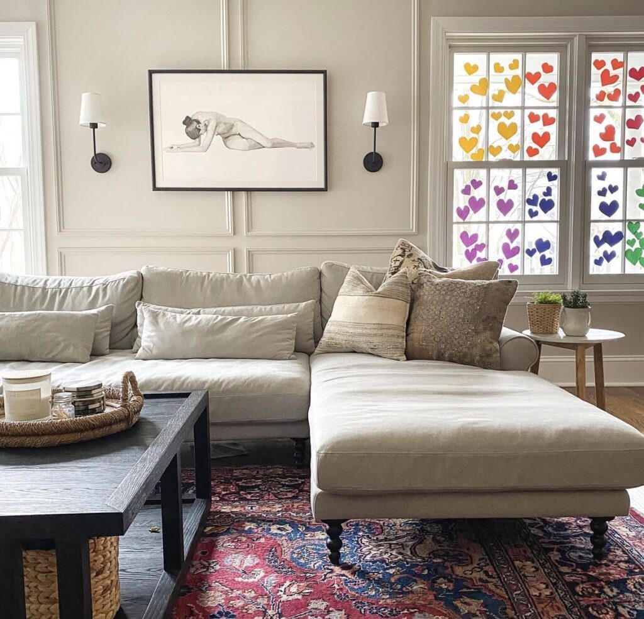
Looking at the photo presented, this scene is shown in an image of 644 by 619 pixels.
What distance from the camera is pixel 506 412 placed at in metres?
1.89

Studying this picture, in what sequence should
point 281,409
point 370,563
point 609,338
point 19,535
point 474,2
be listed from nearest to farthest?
point 19,535
point 370,563
point 281,409
point 609,338
point 474,2

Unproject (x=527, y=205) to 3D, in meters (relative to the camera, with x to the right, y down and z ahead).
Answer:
(1.34, -0.68, 4.11)

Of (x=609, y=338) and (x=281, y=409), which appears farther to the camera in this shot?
(x=609, y=338)

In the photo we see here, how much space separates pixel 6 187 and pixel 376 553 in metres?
3.38

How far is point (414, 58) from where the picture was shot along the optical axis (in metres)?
3.87

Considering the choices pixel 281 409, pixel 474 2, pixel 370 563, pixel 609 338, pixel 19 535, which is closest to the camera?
pixel 19 535

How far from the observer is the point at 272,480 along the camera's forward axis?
2.50 m

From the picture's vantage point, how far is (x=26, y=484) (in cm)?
132

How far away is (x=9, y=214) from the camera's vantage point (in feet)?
13.2

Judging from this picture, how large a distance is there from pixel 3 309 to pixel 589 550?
8.85ft

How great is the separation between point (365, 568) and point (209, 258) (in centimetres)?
255

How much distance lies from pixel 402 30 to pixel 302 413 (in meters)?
2.57

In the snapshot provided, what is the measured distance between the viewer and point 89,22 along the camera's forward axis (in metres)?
3.80

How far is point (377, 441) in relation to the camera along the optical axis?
5.62 feet

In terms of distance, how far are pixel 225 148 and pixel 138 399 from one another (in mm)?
2436

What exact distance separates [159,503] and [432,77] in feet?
9.97

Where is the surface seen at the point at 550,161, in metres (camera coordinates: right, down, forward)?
(1.48, -0.96, 4.07)

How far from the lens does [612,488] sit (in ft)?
5.74

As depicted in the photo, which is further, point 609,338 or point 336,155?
point 336,155

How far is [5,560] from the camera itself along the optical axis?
1.16 meters

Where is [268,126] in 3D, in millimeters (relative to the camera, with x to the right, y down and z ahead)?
(-327, -1127, 3875)
